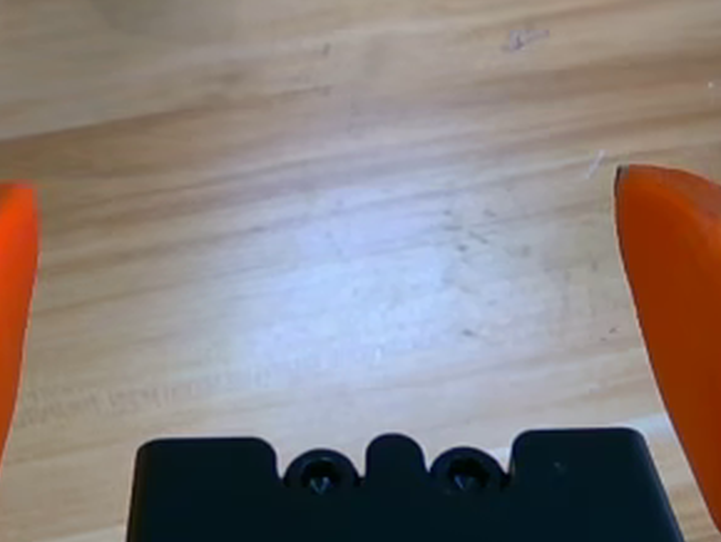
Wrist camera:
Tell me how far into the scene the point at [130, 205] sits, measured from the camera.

Roughly 33 cm.

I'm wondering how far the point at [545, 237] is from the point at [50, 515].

Close to 20 cm.

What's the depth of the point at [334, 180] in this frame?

Depth: 34 cm.

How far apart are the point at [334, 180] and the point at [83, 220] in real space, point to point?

Somewhere around 9 cm.

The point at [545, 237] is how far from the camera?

I'd say 36 cm.

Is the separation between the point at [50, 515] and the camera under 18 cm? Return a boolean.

false

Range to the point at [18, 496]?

It's 34 cm away.

